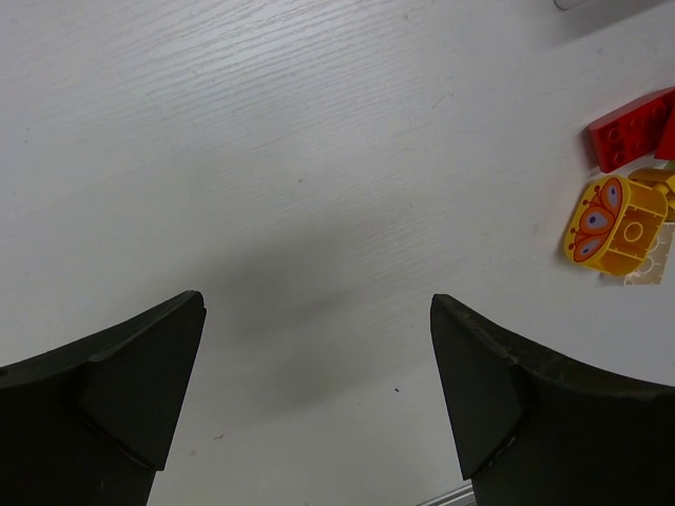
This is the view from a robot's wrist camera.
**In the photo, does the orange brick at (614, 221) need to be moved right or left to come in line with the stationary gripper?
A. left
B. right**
A

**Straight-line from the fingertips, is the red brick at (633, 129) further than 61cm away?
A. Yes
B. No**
B

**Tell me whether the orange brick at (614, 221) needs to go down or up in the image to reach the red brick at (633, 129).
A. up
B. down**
A

